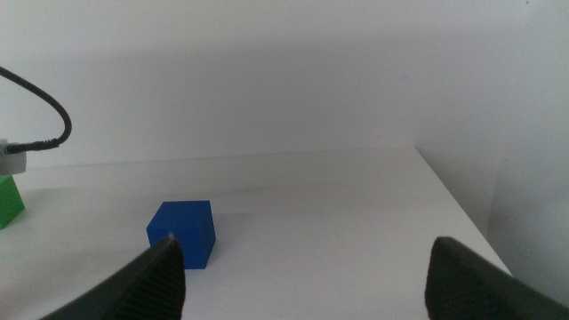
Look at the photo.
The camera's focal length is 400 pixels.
Question: What's the camera's distance to point x=428, y=124? No need to be exact.
Answer: about 655 millimetres

Question: In the actual world, point x=124, y=82 is how far from point x=481, y=127? No need to be exact.
Answer: about 571 millimetres

Question: What's the distance from my viewpoint to point x=124, y=82? No need to be exact.
Answer: about 614 millimetres

Question: Quick one: point x=44, y=251 or point x=523, y=92, which is farther out from the camera?
Answer: point x=523, y=92

Question: Can you tell me which is farther away, point x=537, y=20 or point x=481, y=127?
Answer: point x=481, y=127

Question: Find the distance between point x=537, y=20 and point x=291, y=193. No need to be exact.
Answer: about 419 millimetres

Question: how about point x=291, y=193, is it farther than 300 millimetres from the camera
Answer yes or no.
Answer: yes

